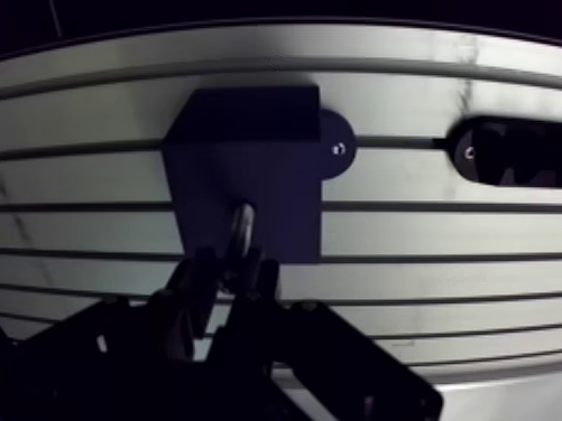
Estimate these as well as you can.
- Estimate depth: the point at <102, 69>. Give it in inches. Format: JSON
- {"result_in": 9.5}
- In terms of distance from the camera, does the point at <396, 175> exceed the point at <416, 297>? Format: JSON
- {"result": false}
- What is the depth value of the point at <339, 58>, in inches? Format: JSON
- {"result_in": 9.3}
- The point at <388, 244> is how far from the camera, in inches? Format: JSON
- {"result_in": 12.2}
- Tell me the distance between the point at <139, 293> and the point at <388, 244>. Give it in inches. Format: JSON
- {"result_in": 8.5}
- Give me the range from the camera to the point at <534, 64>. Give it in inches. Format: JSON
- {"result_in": 8.6}
